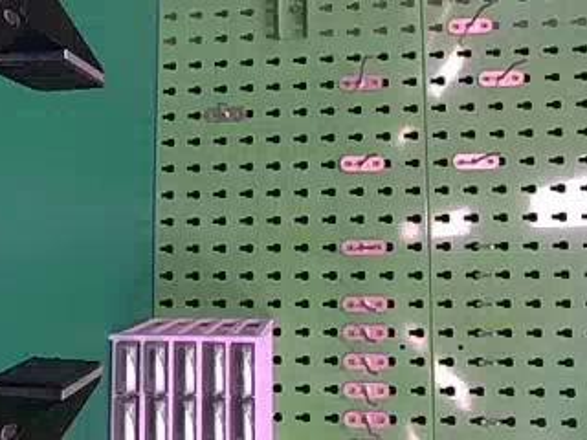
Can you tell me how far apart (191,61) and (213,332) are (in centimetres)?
49.9

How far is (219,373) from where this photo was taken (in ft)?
1.793

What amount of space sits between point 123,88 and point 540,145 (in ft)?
2.323

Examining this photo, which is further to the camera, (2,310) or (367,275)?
(367,275)

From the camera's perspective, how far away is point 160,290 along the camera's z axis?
28.19 inches

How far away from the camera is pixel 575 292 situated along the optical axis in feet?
2.219

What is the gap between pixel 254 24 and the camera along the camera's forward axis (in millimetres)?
743

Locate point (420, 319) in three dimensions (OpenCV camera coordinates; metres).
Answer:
(0.221, 0.174, 0.688)

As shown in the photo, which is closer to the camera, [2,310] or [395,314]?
[2,310]

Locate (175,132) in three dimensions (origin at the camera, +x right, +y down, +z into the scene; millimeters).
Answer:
(-221, -163, 736)

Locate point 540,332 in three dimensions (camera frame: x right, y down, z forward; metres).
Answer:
(0.426, 0.195, 0.684)

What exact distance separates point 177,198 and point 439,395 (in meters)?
0.578

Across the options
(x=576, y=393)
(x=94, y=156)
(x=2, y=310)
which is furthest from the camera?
(x=576, y=393)

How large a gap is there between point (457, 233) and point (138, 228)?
0.549m

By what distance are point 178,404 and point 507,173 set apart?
2.138 feet

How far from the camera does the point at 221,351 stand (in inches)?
21.74

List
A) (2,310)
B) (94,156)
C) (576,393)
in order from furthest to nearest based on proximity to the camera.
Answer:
(576,393), (94,156), (2,310)

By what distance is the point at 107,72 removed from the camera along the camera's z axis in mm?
570

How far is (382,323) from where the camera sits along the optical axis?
2.268ft

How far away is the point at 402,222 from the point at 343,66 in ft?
0.997

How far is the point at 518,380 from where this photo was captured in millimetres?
672

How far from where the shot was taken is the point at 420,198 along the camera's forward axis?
702mm

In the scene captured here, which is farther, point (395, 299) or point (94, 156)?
point (395, 299)
